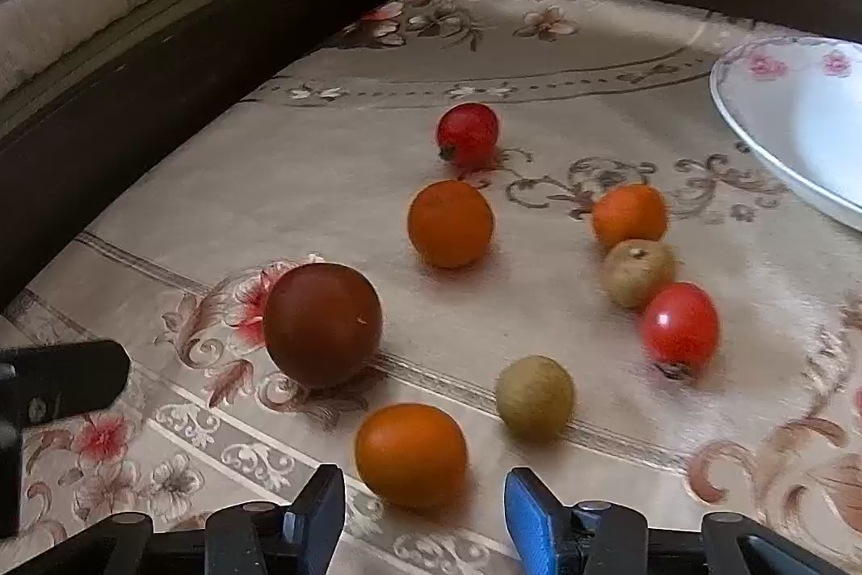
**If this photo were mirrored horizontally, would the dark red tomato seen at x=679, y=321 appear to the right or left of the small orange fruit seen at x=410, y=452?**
left

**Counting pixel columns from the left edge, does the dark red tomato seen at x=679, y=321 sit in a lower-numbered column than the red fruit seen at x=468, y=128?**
no

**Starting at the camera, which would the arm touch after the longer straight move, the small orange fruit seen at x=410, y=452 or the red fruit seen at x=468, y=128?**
the red fruit

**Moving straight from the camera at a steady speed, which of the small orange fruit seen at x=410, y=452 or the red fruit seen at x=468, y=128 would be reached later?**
the red fruit

